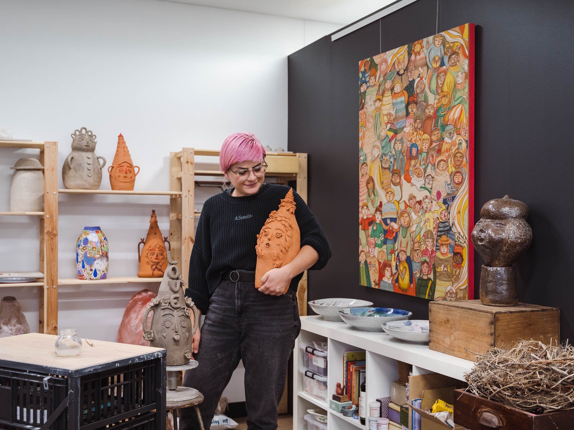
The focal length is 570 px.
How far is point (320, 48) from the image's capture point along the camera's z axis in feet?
12.2

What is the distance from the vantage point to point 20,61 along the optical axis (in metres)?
3.40

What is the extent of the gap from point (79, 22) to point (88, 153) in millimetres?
888

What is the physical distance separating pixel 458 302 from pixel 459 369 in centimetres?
28

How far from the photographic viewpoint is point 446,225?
2.50m

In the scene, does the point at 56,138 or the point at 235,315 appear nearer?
the point at 235,315

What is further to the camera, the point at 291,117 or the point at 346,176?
the point at 291,117

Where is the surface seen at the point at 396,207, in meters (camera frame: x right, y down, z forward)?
(0.54, -0.04, 2.84)

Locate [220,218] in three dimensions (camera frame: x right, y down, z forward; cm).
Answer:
(-24, 1, 206)

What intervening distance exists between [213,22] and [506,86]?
2298mm

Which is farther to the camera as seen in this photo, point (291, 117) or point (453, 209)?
point (291, 117)

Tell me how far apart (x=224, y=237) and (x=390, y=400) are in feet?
3.66

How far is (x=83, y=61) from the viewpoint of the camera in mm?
3551

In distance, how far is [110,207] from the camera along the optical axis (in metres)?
3.58

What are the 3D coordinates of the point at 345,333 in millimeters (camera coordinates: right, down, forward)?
(281, 567, 2737)

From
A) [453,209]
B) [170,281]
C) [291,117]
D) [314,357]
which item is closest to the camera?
[170,281]

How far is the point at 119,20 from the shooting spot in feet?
12.0

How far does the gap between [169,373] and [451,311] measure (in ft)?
3.46

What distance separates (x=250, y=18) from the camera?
4019mm

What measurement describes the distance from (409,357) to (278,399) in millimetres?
605

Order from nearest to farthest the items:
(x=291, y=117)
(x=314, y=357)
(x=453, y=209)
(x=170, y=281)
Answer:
(x=170, y=281), (x=453, y=209), (x=314, y=357), (x=291, y=117)

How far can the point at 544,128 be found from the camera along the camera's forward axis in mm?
2083

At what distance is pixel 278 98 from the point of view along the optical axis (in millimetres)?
4097
